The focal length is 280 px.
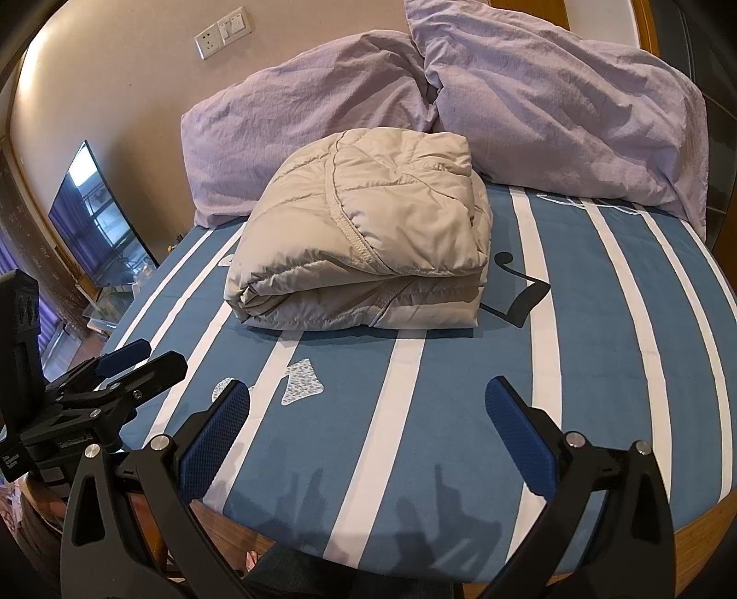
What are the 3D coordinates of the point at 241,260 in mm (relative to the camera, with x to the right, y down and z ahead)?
(-132, -41, 274)

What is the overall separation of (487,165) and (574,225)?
176 mm

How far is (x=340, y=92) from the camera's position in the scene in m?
0.402

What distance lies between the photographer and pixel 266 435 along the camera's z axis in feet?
0.764

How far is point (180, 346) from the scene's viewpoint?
1.137ft

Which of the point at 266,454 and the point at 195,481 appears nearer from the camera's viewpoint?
the point at 195,481

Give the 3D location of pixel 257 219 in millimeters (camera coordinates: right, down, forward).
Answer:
(-126, -92, 299)

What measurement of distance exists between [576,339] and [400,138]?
0.311m

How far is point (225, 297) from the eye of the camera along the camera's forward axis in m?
0.290

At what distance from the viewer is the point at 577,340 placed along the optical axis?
21.9 centimetres

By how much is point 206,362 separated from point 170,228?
999mm

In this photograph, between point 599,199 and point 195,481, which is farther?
point 599,199

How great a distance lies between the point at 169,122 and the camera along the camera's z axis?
605 mm

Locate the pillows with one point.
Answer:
(576, 102)

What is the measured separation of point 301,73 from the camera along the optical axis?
0.389 metres

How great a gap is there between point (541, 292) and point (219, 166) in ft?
2.093

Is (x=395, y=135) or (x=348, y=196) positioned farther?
(x=395, y=135)

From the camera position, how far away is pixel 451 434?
20.0 centimetres
